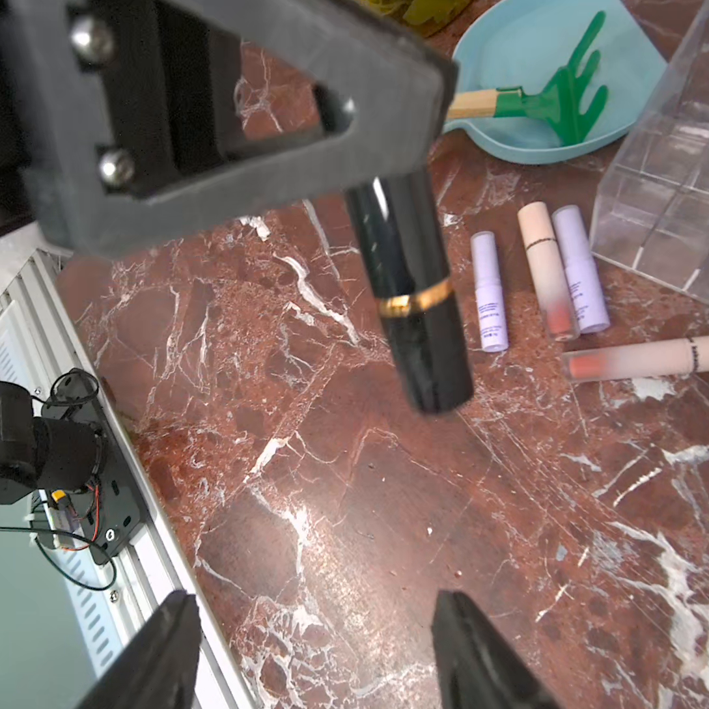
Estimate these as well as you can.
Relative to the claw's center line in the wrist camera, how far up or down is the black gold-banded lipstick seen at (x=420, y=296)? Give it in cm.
5.4 up

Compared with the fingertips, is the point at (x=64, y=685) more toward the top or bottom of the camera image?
Bottom.

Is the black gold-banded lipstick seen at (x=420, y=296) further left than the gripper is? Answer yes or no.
No.

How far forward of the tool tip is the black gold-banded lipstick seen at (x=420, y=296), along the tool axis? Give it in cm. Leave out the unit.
3.6

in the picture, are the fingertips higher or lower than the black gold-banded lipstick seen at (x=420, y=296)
Lower.

